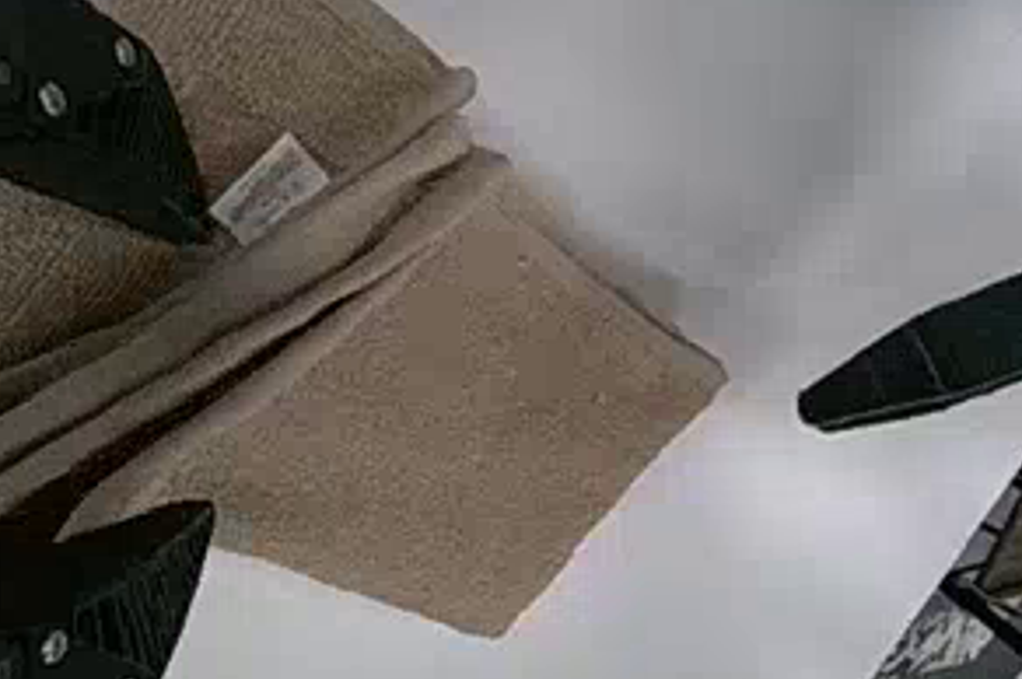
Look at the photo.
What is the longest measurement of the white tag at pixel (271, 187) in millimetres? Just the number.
35
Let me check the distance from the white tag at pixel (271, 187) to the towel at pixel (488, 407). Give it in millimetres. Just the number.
125
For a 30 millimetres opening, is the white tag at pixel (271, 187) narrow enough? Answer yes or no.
Yes.
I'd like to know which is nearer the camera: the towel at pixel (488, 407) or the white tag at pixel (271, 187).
white tag
